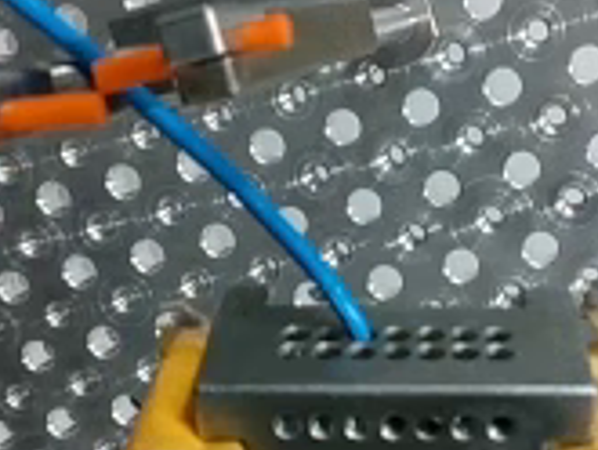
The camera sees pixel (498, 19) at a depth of 27.9 centimeters.
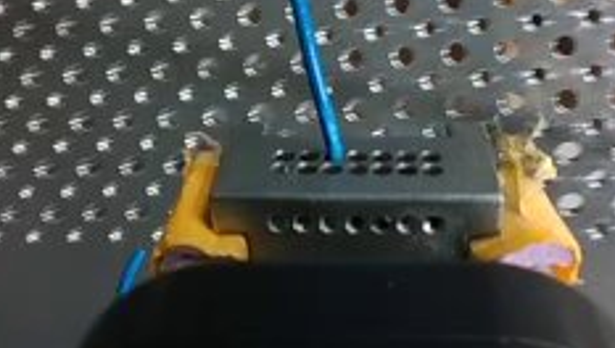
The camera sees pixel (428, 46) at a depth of 31.3 centimeters.
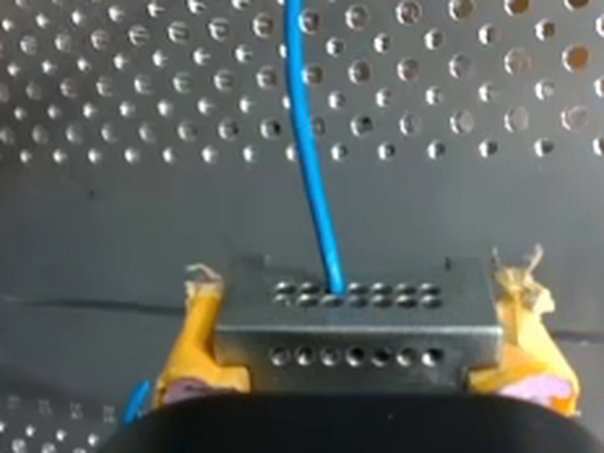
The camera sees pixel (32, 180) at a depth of 39.8 centimeters.
